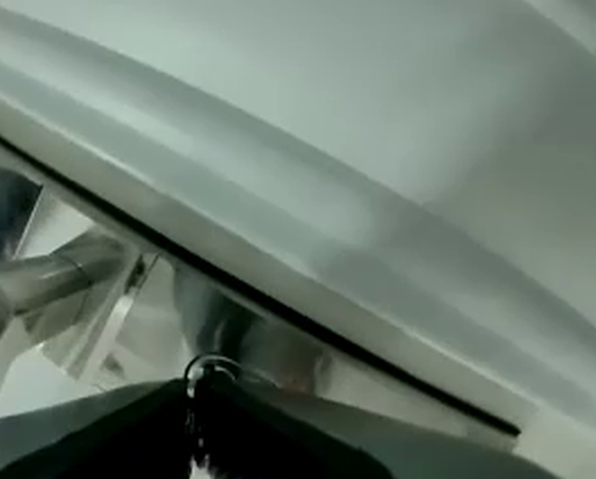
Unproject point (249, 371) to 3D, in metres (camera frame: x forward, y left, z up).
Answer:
(0.124, 0.017, -0.050)

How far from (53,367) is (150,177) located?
10.8 centimetres

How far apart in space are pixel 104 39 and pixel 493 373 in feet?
0.555

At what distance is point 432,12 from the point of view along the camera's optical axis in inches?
3.12

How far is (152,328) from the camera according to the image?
120 millimetres

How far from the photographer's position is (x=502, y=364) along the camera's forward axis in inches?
4.36

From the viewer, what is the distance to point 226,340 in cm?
12.3

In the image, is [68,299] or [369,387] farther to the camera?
[369,387]

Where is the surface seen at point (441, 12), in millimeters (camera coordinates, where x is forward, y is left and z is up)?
(79, -41, 57)

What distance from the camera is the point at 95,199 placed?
0.405 feet

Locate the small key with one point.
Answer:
(204, 378)

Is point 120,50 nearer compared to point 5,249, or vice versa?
point 120,50

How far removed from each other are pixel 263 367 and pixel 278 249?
0.051 m

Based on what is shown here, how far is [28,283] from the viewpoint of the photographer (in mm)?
79

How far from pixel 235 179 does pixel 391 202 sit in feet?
0.145

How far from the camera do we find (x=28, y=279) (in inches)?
3.17

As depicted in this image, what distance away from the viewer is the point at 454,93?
0.280ft

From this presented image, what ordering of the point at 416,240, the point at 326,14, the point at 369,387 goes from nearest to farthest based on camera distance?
the point at 326,14 < the point at 416,240 < the point at 369,387
